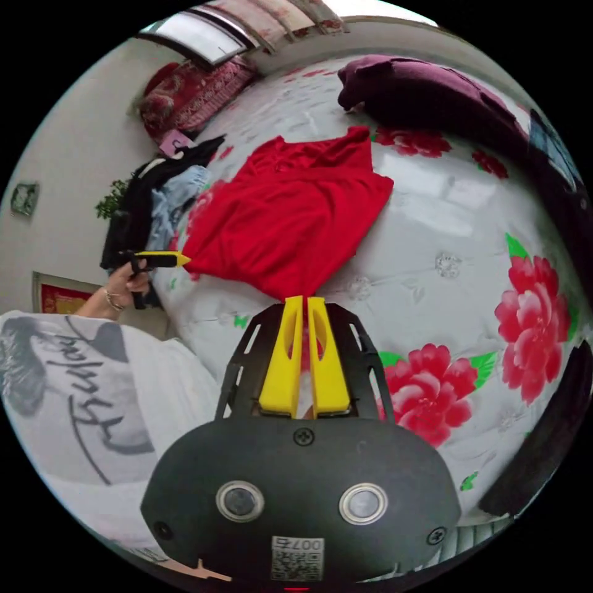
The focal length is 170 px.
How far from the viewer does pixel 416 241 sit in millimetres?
205

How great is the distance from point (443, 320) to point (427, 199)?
0.624ft

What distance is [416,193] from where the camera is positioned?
209 millimetres

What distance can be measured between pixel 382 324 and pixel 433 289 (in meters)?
0.09

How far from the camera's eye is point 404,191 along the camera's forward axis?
21.8cm

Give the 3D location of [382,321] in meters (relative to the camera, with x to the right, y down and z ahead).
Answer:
(0.120, 0.026, 0.217)

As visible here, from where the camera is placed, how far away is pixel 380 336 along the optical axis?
0.21 metres

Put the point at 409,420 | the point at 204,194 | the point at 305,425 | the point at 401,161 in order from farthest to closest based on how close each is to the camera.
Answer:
the point at 204,194, the point at 401,161, the point at 409,420, the point at 305,425

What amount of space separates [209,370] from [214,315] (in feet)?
0.43

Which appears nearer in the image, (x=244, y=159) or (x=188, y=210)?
(x=244, y=159)

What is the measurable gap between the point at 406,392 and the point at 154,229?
0.98 meters

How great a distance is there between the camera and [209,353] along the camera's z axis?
362mm

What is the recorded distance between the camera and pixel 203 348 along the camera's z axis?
376 millimetres

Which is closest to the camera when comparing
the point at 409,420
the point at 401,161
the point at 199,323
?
the point at 409,420

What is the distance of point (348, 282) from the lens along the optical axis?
0.808ft

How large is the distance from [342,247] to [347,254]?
0.039 feet

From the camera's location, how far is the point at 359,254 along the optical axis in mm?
244

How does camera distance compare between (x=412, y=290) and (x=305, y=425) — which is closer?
(x=305, y=425)

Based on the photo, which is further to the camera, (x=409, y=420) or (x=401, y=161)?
(x=401, y=161)

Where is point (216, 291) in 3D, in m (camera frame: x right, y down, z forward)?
(-0.180, -0.026, 0.379)

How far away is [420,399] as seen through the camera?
0.570 ft

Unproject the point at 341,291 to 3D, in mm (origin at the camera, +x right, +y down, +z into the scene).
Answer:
(71, -15, 249)

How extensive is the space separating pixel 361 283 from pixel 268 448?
0.23 metres
